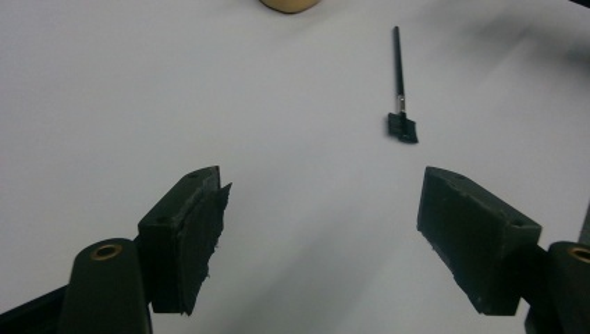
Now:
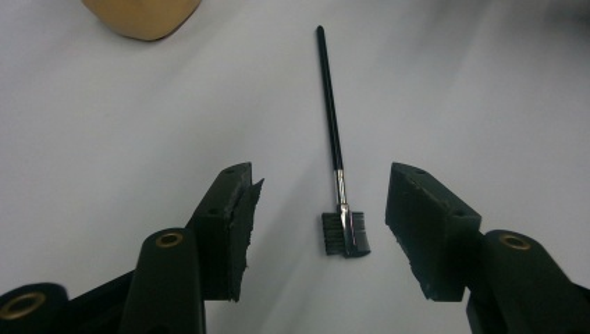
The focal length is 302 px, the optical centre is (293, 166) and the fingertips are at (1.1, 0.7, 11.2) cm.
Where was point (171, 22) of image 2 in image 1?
[301, 5]
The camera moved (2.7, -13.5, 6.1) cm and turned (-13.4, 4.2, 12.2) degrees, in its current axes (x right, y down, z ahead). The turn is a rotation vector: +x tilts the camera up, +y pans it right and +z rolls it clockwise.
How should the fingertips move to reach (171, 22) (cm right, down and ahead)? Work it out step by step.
Same point in image 1: (301, 5)
Lens distortion: small
With the camera's turn undone = (301, 5) rotated by (13.4, -4.2, -12.2) degrees = (229, -97)
Parallax in y = -97 - 22 = -119 px
Pixels from centre = -97 - 166 = -263 px
Depth = (focal length * move down - pixels from centre * move ahead) / parallax = (302 * (-13.5) - (-263) * 6.1) / (-119) = (-4077 - (-1604.3)) / (-119) = -2472.7 / (-119) = 20.8 cm
Right of the camera = (x - centre x) * depth / focal length = (171 - 293) * 20.8 / 302 = -8.4 cm
Down from the camera = (y - centre y) * depth / focal length = (22 - 166) * 20.8 / 302 = -9.9 cm
From the fingertips = (right, down, depth) - fingertips = (-8.4, -9.9, 20.8) - (1.1, 0.7, 11.2) = (-9.5, -10.6, 9.6) cm
Is that point where the fingertips would close? no
